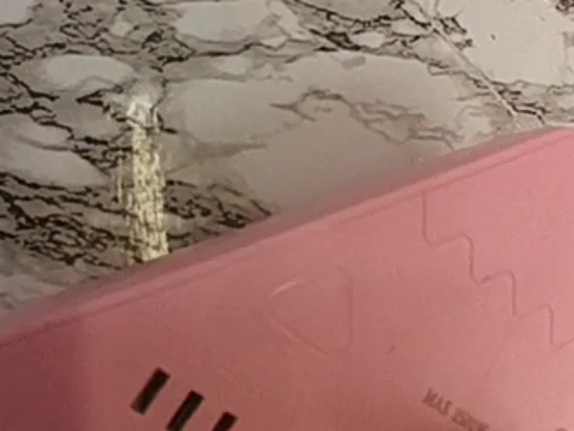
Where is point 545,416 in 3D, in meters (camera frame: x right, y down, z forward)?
(0.050, 0.039, 0.101)

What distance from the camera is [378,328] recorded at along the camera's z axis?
92mm

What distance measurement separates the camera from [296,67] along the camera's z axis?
145 millimetres

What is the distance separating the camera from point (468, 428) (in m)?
0.095

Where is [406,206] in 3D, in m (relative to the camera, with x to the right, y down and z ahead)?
(0.020, -0.001, 0.096)

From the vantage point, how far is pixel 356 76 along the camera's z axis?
0.151m

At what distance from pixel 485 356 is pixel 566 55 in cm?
13.8

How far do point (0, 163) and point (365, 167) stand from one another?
0.087 meters

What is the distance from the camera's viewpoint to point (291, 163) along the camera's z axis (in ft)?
0.454

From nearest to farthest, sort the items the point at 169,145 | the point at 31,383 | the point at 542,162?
the point at 31,383 < the point at 542,162 < the point at 169,145

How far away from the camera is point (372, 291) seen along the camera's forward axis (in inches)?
3.61

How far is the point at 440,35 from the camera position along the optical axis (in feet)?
0.543

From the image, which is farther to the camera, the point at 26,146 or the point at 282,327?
the point at 26,146

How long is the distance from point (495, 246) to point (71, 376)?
2.93 inches

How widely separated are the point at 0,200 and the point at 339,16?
0.099m

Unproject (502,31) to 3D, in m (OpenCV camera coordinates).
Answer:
(0.071, -0.061, 0.177)

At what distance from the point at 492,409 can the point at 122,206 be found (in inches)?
3.36

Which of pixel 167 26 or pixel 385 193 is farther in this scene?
pixel 167 26

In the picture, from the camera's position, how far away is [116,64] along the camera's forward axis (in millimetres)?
128

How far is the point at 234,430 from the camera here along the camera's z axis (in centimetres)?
8.4

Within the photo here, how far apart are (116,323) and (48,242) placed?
1.66 inches

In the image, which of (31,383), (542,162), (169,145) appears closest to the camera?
(31,383)

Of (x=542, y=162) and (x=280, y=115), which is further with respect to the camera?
(x=280, y=115)
